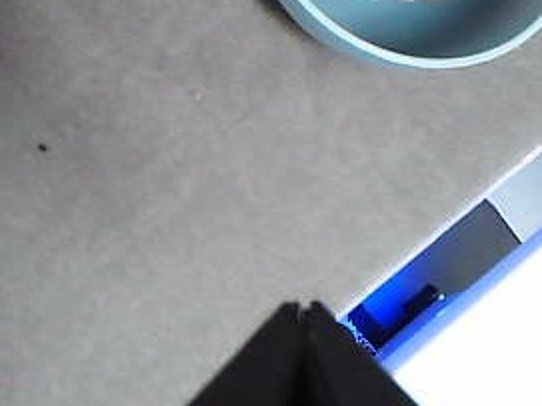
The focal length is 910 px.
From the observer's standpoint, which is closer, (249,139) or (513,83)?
(249,139)

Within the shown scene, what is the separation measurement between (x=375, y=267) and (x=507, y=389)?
6.9 centimetres

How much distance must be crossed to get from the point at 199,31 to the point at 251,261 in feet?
0.283

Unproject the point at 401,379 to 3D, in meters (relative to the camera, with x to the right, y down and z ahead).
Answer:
(0.047, 0.064, 0.334)

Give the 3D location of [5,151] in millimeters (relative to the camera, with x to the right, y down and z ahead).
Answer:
(-90, -18, 312)

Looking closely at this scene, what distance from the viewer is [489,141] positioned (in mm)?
352

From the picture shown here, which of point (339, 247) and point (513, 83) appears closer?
point (339, 247)

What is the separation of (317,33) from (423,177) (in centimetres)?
7.7

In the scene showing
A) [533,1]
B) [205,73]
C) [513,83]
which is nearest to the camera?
[533,1]

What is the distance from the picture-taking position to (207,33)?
1.090ft

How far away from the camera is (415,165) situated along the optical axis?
34.5 cm

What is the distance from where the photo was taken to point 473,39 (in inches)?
12.34

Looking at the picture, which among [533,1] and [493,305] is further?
[493,305]

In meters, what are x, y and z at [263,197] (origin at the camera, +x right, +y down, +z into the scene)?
(-0.003, -0.002, 0.330)

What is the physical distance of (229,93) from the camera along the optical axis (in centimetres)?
33.1

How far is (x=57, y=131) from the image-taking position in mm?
317

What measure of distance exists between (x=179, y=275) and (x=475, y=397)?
0.119 m

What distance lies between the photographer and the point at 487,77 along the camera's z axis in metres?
0.356

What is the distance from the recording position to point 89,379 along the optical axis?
31.0cm

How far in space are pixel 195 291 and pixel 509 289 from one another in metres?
0.121

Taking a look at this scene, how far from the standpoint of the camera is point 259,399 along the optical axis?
0.101 metres

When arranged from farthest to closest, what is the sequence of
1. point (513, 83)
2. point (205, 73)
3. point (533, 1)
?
point (513, 83) → point (205, 73) → point (533, 1)

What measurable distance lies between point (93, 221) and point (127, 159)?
25 mm
